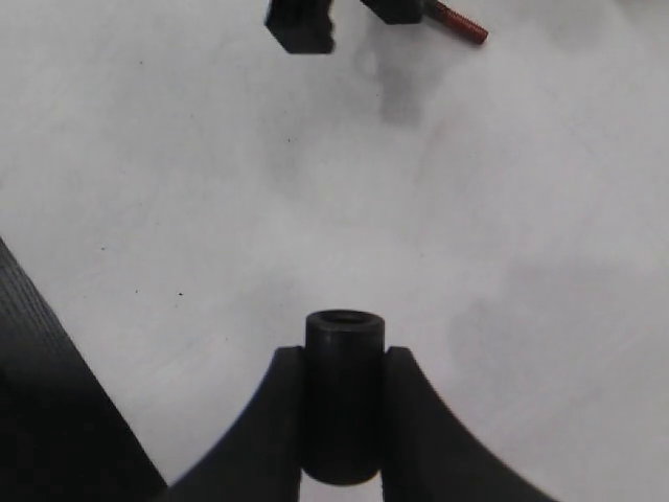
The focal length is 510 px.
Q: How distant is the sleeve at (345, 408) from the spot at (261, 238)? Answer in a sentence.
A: Measured point to point, the spot at (261, 238) and the sleeve at (345, 408) are 0.203 m apart.
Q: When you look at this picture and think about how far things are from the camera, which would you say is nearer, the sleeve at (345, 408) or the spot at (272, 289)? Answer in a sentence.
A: Of the spot at (272, 289) and the sleeve at (345, 408), the one nearer the lens is the sleeve at (345, 408).
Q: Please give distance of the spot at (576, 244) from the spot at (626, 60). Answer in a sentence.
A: The segment joining the spot at (576, 244) and the spot at (626, 60) has a length of 0.118 m.
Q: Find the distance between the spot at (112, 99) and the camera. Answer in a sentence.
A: The distance between the lens and the spot at (112, 99) is 0.301 m.
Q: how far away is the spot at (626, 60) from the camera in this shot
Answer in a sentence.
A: The range from the camera to the spot at (626, 60) is 0.318 m.
